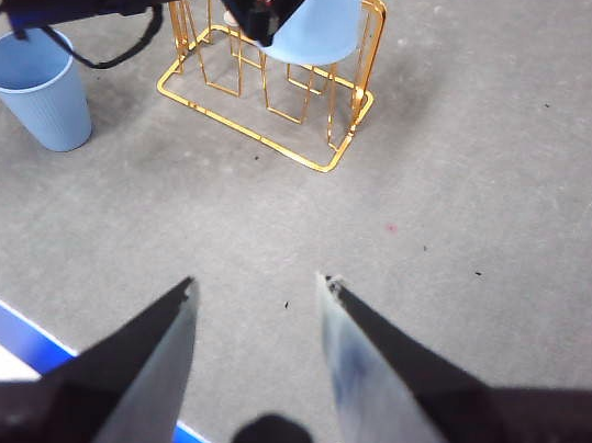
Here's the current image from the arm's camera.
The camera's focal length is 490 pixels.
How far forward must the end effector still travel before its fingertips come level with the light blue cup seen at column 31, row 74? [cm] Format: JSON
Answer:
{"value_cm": 38.6}
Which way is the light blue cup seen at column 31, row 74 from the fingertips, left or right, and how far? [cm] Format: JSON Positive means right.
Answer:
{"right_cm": -23.0}
